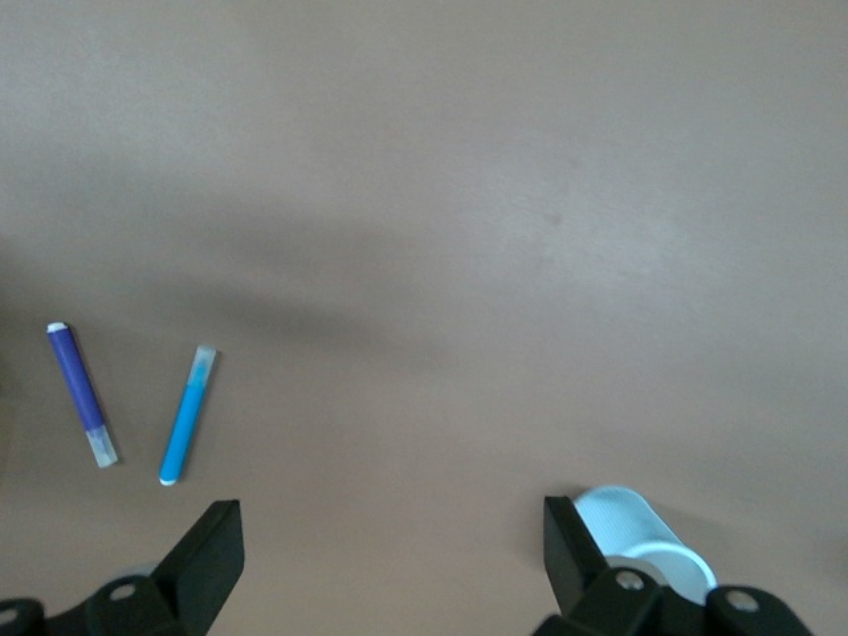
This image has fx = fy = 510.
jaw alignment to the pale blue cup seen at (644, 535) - Right: 17.8 cm and down: 12.9 cm.
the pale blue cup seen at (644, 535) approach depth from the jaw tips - 20.8 cm.
